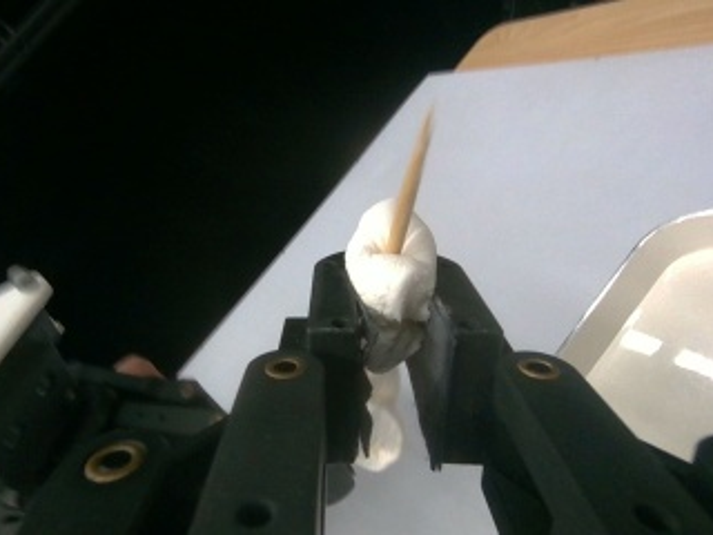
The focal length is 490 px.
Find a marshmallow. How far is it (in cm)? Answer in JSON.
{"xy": [391, 277], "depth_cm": 9.0}
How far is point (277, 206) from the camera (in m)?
1.022
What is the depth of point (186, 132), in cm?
92.1
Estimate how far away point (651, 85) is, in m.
0.307
